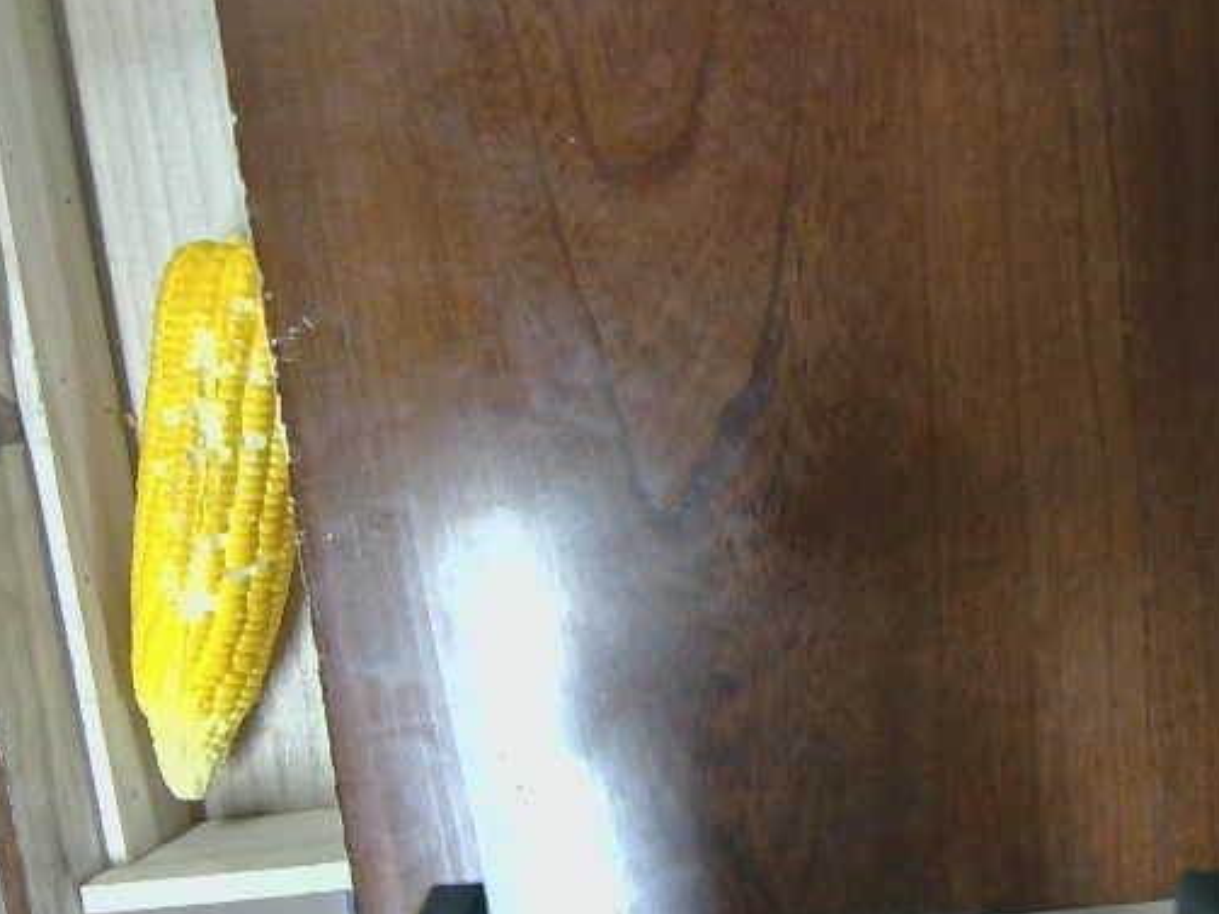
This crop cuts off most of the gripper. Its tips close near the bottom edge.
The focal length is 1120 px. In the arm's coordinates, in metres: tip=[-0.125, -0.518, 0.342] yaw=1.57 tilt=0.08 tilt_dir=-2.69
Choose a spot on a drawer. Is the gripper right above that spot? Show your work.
Drawer: at (102, 166)
Where the gripper would land: (806, 692)
Offset right in the image ~ -0.235 m
Offset up in the image ~ 0.167 m
Image right, in the arm's axes = (cos(yaw), sin(yaw)) = (cos(1.57), sin(1.57)) = (0.001, 1.000)
Image up, in the arm's axes = (-sin(yaw), cos(yaw)) = (-1.000, 0.001)
Move = offset right * image right + offset up * image up = -0.235 * (0.001, 1.000) + 0.167 * (-1.000, 0.001) = (-0.167, -0.235) m
Goal = tip + move = (-0.125, -0.518) + (-0.167, -0.235) = (-0.292, -0.753) m
Distance to move = sqrt((-0.167)**2 + (-0.235)**2) = 0.288 m
Lined up (within 0.02 m)? 0.288 >= 0.02, so no
